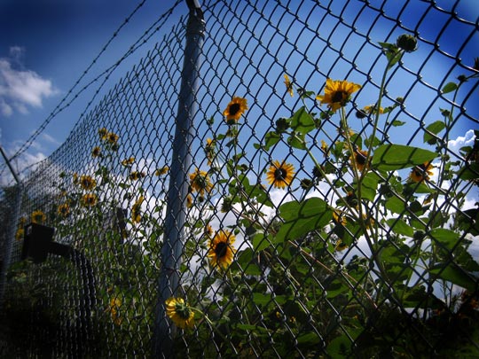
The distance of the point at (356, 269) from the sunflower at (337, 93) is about 46.6 centimeters.
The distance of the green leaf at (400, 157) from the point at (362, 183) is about 12.1 centimeters.
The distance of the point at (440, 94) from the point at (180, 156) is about 91.5 centimeters.
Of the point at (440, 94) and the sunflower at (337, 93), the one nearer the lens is the point at (440, 94).
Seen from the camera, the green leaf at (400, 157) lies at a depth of 103.0 centimeters.
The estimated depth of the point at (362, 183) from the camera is 113.0 centimeters.
